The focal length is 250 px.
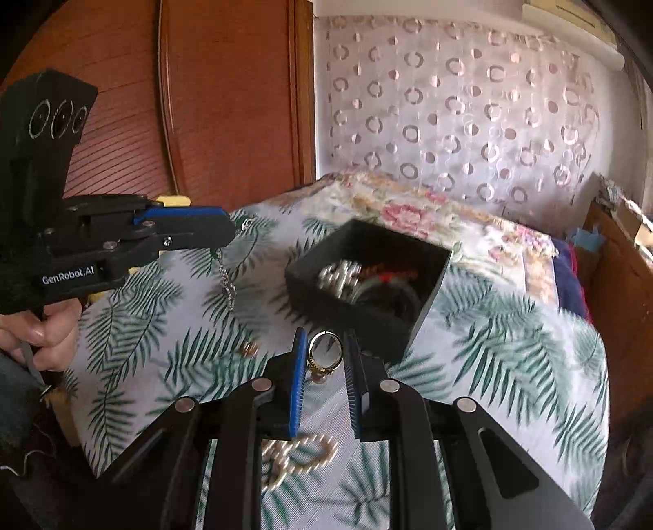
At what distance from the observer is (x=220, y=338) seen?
9.46 inches

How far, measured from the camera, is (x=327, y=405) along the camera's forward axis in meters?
0.186

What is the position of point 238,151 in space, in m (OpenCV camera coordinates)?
(-0.383, -0.548, 0.975)

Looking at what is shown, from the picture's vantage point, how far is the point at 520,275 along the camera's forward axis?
0.737 metres

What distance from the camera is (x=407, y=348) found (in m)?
0.201

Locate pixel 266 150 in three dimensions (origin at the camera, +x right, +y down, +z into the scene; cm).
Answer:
(-28.9, -61.3, 111.0)

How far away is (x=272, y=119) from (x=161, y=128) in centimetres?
57.3

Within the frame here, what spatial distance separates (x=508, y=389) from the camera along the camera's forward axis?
0.568 ft

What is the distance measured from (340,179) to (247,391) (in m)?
1.367

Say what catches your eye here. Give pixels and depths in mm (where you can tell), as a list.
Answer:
- gold ring (325,352)
- leaf-print bedspread (509,367): 190 mm
- open black box (387,334): 192 mm
- chain (227,281)
- pearl necklace (302,456)
- wooden wardrobe (229,102): 809 mm

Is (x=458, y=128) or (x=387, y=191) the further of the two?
(x=458, y=128)

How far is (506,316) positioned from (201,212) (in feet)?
1.049

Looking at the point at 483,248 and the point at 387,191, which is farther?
the point at 387,191

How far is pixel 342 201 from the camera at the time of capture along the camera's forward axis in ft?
3.761

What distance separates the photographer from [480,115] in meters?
1.300

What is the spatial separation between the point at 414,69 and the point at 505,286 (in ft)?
6.449

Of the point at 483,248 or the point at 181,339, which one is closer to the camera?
the point at 181,339

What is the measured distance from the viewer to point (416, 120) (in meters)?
1.612
